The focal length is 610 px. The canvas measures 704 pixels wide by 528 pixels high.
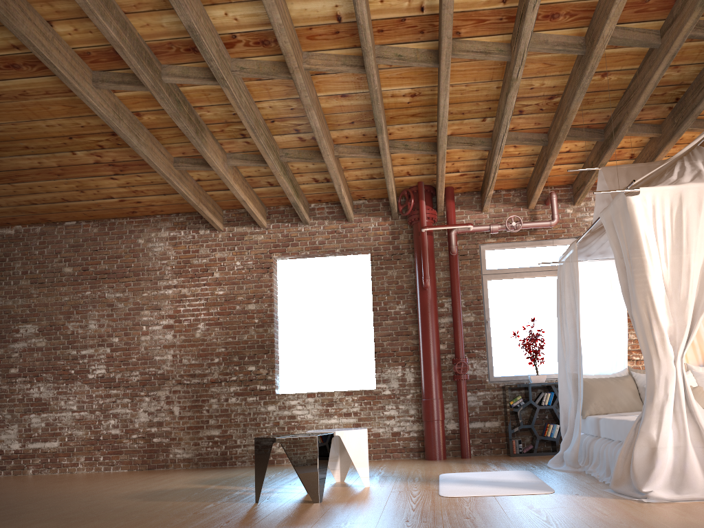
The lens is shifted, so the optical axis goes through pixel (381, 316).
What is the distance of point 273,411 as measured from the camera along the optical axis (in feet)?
25.4

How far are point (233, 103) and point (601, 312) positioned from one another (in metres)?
4.14

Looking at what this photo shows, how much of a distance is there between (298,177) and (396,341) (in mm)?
2356

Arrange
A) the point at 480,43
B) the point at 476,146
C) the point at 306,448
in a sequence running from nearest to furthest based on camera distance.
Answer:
the point at 306,448
the point at 480,43
the point at 476,146

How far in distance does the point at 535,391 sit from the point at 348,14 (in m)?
4.89

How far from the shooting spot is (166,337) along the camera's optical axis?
7.98 m

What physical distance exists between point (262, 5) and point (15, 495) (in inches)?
195

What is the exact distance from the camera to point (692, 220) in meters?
4.13

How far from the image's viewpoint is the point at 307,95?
505cm

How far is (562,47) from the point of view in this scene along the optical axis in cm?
481

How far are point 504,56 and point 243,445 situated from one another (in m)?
5.42

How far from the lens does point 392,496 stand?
457cm

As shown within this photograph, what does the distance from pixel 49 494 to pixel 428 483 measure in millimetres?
3595

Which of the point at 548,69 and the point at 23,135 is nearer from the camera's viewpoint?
the point at 548,69

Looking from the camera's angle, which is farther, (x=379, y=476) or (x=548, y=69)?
(x=379, y=476)

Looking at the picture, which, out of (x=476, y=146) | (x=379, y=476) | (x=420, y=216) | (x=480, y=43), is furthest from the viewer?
(x=420, y=216)

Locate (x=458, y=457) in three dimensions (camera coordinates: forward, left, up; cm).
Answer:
(741, -94, -172)

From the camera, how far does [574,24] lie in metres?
4.71

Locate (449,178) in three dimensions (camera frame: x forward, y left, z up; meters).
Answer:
(7.46, -0.83, 1.70)

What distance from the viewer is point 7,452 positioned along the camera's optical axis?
7934 mm

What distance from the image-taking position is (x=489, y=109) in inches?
232

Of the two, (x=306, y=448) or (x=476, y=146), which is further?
(x=476, y=146)

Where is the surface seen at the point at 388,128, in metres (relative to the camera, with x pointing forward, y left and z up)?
(6.19, -0.06, 1.91)
